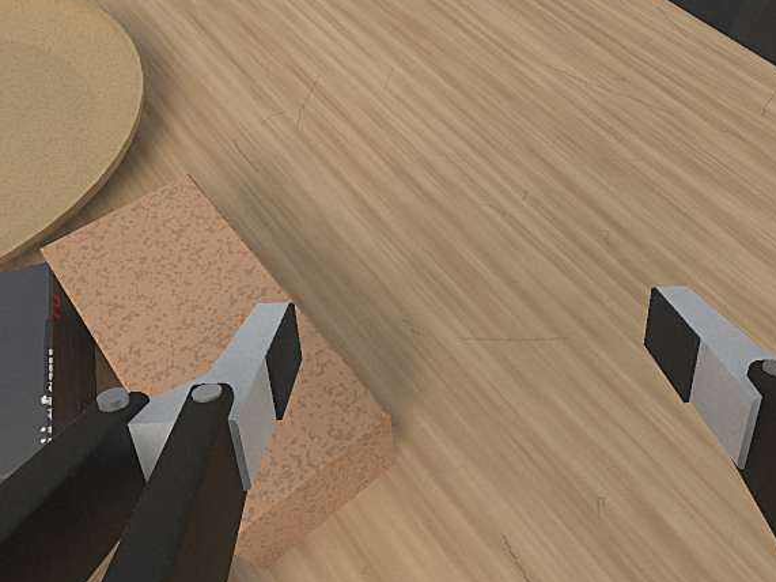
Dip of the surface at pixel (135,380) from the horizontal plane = 0 degrees
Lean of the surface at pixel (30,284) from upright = 90 degrees
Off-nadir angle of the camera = 32 degrees
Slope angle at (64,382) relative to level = 90 degrees
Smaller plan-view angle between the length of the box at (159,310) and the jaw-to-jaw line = 52 degrees
